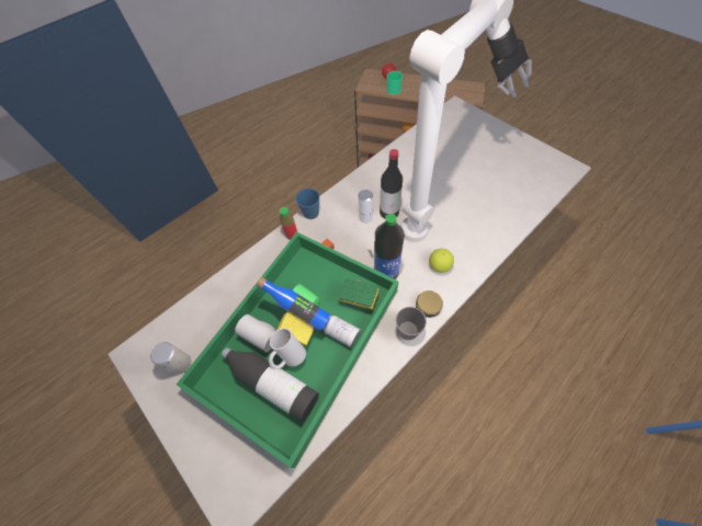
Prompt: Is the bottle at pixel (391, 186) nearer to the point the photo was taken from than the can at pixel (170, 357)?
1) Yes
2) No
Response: 2

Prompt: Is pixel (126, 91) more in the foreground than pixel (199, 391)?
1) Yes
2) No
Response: 2

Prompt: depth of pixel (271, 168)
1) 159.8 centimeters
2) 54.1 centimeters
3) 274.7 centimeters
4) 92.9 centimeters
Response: 3

